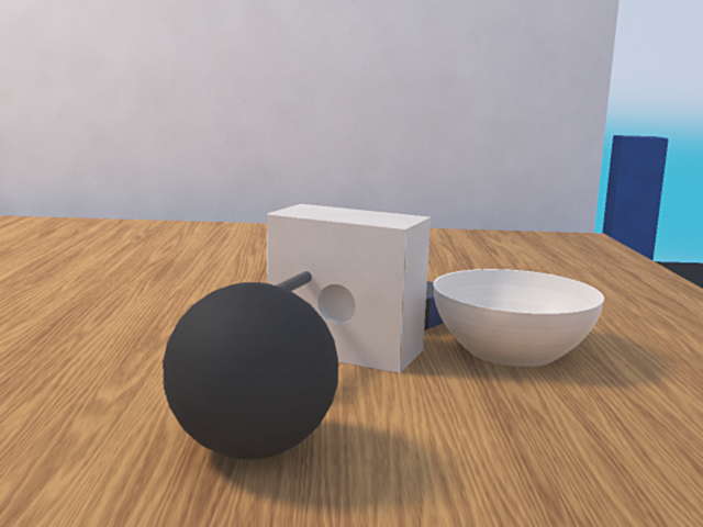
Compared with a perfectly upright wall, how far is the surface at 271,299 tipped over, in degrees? 68°
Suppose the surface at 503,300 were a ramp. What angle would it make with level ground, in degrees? 60°
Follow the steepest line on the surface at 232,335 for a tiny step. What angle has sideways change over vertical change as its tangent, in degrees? 40°
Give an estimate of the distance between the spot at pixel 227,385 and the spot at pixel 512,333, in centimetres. 18.8 centimeters
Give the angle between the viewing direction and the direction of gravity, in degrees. 77°
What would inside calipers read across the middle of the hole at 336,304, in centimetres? 2.3 centimeters
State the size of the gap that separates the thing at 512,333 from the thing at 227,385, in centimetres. 11.2 centimeters
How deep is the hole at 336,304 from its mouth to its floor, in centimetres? 0.5 centimeters
